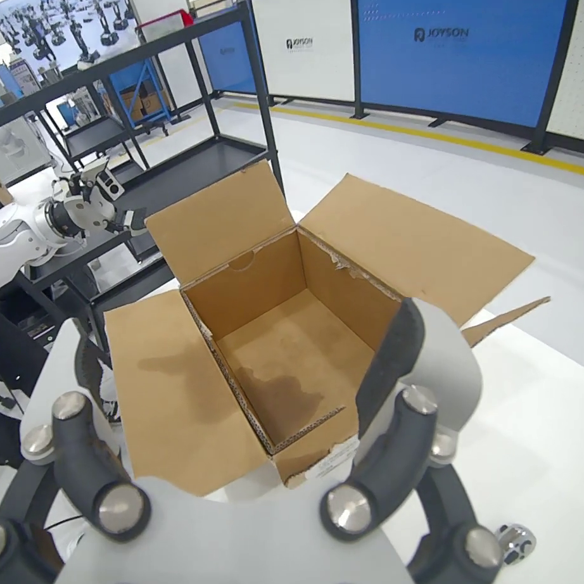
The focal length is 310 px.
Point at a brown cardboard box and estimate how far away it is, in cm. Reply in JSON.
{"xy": [243, 367], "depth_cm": 53.5}
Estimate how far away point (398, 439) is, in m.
0.065
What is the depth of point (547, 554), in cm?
27.9
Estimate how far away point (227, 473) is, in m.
0.273
